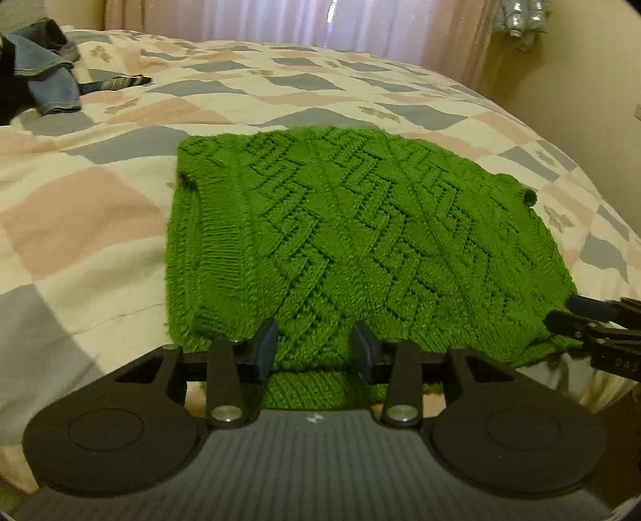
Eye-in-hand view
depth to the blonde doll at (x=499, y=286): Can't see any blonde doll.
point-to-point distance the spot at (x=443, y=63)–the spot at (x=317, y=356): 2211 millimetres.
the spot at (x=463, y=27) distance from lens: 1388 millimetres.
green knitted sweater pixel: (x=361, y=225)
